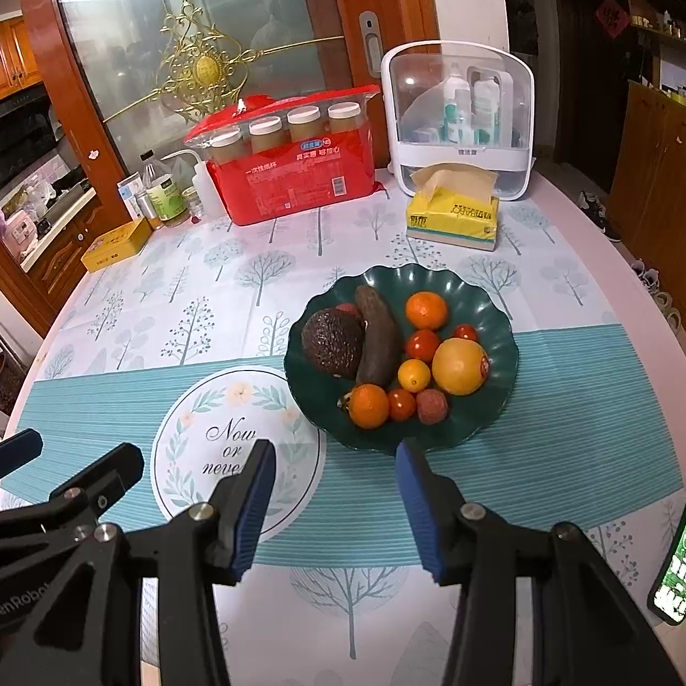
Scanning this photo from bottom to top, which do you reach first, the blackened banana or the yellow tissue pack? the blackened banana
If the image were rotated by two quarter turns, would the yellow tissue pack sit on the right or left? left
Ranking the objects by how close they appear to the image's bottom edge, closest first, does the yellow tissue pack rank above the dark avocado? no
If someone who confuses left with right were asked to point at the object on the left here, which would they point at, the yellow tissue pack or the dark avocado? the yellow tissue pack
To push the dark green scalloped plate at pixel [492, 319] aside, should the gripper travel along the left or right part of the frame? right
